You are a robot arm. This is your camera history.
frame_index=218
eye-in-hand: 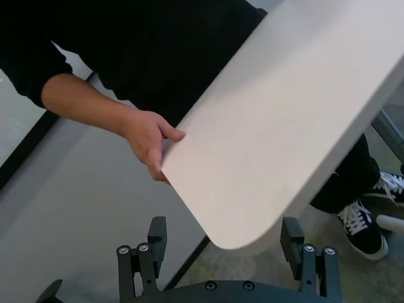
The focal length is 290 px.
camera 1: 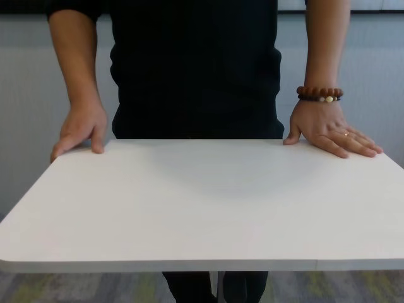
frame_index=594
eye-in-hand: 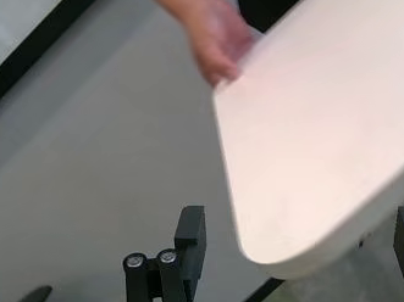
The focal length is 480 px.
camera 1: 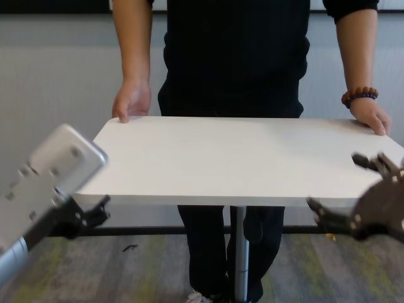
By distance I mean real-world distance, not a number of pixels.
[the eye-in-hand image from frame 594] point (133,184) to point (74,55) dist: 0.403m
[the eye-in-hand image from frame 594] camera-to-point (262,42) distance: 0.567m
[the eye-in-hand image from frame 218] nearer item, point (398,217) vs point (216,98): Point (216,98)
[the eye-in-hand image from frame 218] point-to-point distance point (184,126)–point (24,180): 1.042m
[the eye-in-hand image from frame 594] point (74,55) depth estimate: 1.253m
